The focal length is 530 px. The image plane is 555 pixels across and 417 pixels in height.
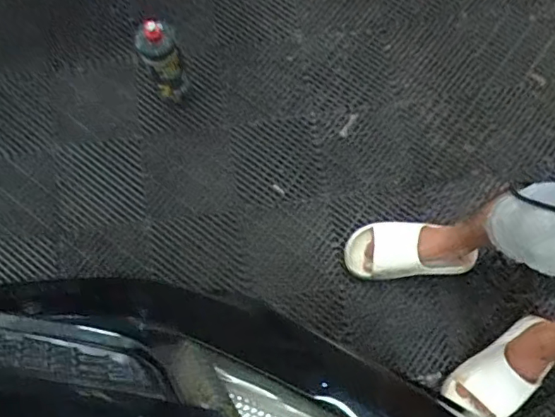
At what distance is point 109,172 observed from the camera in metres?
1.17

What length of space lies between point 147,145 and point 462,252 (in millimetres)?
685

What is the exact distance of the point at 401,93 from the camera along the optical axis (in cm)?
121.2

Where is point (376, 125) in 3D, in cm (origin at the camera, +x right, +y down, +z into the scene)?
(22.2, -18.6, 119.5)

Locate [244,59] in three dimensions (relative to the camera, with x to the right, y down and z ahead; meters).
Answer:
(-0.073, -0.331, 1.183)

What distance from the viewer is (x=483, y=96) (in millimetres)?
1218

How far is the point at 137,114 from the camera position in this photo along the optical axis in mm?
1143

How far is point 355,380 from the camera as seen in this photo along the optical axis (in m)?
1.14

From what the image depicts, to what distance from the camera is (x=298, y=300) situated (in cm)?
112.6

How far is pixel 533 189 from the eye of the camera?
2.351ft

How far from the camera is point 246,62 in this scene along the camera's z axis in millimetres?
1182

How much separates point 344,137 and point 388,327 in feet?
1.38

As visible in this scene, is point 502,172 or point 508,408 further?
point 502,172

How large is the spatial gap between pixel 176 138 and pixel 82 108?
0.23 m

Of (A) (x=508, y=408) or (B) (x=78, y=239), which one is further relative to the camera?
(B) (x=78, y=239)

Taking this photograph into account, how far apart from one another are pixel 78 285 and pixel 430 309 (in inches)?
28.81

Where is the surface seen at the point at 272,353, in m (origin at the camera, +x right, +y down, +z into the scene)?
(-0.010, 0.302, 1.116)

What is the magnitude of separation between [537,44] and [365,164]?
0.51 meters

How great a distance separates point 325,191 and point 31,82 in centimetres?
72.6

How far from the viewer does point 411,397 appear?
1.14m
